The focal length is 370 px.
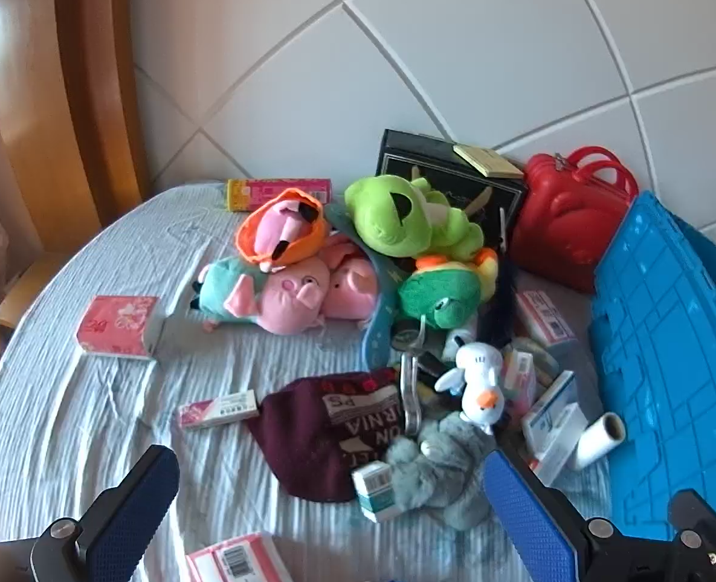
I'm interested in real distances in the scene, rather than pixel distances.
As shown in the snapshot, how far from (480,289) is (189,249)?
506mm

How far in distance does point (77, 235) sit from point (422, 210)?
903 mm

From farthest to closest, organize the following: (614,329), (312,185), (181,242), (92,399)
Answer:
(312,185) > (181,242) > (614,329) > (92,399)

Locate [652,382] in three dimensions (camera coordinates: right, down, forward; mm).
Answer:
(385, 101, 361)

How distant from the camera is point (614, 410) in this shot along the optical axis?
45.0cm

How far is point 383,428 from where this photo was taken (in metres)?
0.416

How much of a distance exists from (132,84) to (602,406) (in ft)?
3.654

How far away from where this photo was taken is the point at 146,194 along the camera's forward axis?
0.805 metres

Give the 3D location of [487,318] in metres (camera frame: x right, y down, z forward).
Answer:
(0.205, 0.039, 0.565)

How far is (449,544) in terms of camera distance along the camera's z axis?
353 millimetres

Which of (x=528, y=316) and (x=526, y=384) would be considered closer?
(x=526, y=384)

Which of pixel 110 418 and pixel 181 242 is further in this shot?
pixel 181 242

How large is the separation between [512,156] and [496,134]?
62 millimetres

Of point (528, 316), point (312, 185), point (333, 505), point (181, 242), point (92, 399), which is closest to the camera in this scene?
point (333, 505)

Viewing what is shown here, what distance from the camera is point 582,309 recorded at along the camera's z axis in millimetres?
691

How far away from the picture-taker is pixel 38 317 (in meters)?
0.479

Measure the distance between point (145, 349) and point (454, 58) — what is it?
0.725m

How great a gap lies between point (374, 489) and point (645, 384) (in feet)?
1.244

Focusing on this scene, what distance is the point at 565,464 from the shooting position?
0.443 metres

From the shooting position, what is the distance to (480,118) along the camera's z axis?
67.8cm

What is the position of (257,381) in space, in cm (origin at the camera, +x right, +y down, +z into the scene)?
(-13.4, 11.9, 47.3)

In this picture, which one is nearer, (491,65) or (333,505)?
(333,505)

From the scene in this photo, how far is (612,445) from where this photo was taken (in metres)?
0.375
